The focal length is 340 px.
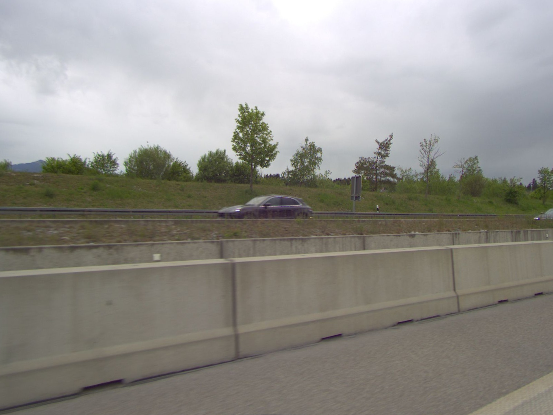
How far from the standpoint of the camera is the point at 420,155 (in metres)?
43.1

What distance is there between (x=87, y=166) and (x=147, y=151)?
498 centimetres

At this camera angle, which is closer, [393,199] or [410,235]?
[410,235]

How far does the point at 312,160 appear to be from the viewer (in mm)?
40832

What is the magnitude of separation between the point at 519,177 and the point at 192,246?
6470cm

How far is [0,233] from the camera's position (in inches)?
204

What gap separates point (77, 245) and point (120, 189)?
20656 millimetres

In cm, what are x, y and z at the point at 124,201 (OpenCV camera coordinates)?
(-1010, -40, 2249)

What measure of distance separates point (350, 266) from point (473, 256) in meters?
2.53

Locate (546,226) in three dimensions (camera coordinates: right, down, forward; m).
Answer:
(10.84, 0.74, 13.76)

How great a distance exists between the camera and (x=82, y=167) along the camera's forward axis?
27231mm

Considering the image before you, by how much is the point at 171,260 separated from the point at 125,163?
29.3 m

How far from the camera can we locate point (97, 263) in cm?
496

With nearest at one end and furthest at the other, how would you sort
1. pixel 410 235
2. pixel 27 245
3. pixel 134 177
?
pixel 27 245 < pixel 410 235 < pixel 134 177

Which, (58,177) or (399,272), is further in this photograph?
(58,177)

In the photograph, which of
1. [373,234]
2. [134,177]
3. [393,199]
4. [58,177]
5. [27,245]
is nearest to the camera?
[27,245]

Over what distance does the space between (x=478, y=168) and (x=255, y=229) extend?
71396 mm

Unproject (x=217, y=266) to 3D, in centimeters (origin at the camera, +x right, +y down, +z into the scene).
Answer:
(-102, 98, 590)

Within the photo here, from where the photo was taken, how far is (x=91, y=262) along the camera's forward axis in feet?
16.2

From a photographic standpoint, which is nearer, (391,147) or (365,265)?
(365,265)

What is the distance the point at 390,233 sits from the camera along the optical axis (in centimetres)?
891

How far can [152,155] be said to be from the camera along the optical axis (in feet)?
102

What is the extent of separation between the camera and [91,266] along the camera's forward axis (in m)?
4.90
